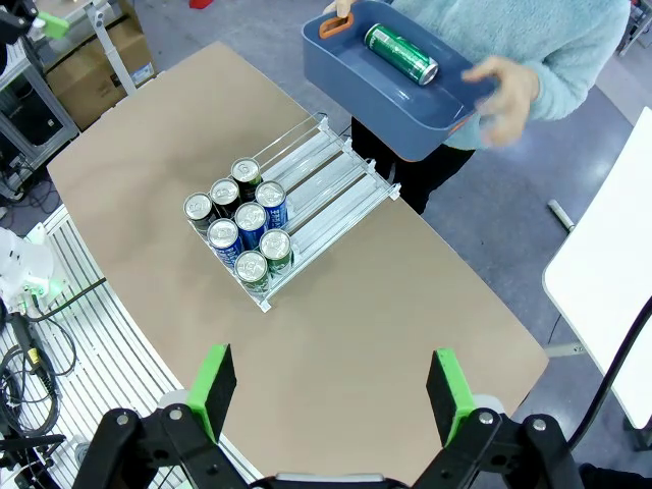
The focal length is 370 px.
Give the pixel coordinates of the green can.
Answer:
(400, 53)

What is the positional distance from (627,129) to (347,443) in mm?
3174

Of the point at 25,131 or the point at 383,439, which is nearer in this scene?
the point at 383,439

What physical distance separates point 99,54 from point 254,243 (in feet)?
5.657

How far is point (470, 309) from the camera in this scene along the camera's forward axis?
2.356ft

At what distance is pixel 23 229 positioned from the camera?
157.1cm

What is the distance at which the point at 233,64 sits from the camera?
0.868 metres

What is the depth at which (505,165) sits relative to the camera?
1.890m

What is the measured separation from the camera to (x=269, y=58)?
193.4 centimetres

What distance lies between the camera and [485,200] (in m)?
1.818

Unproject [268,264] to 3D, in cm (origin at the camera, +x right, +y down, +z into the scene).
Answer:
(-9.2, 1.6, 60.7)

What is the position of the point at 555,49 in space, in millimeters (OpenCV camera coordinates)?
(416, -370, 490)

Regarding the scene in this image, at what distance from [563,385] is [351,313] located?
1599 millimetres

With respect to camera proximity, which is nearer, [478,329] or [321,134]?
[478,329]

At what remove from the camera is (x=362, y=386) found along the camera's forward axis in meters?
0.664

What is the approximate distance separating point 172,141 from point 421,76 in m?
0.570

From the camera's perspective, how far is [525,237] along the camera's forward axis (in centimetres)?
178.1

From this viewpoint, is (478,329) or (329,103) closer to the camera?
(478,329)
